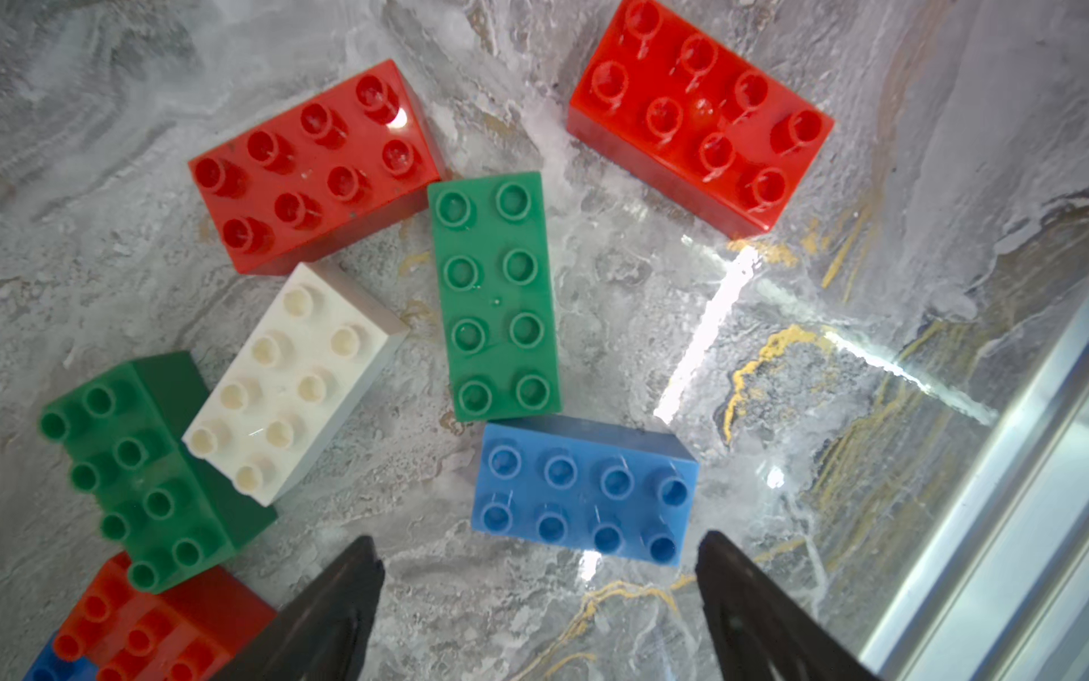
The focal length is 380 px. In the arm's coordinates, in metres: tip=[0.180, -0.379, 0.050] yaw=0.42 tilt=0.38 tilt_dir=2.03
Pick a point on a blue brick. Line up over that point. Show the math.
Blue brick: at (587, 486)
Where the gripper would land: (541, 517)
Error right in the picture ≈ 0.013 m
Error up in the picture ≈ 0.007 m
Picture right, in the arm's axes = (cos(yaw), sin(yaw)) = (cos(0.42), sin(0.42)) = (0.913, 0.408)
Picture up, in the arm's axes = (-sin(yaw), cos(yaw)) = (-0.408, 0.913)
Move = error right · picture right + error up · picture up = 0.013 · (0.913, 0.408) + 0.007 · (-0.408, 0.913) = (0.009, 0.012) m
Target = tip + move = (0.180, -0.379) + (0.009, 0.012) = (0.189, -0.367) m
Length of the move = √(0.009² + 0.012²) = 0.015 m
Already lined up (within 0.02 m)? 0.015 < 0.02, so yes
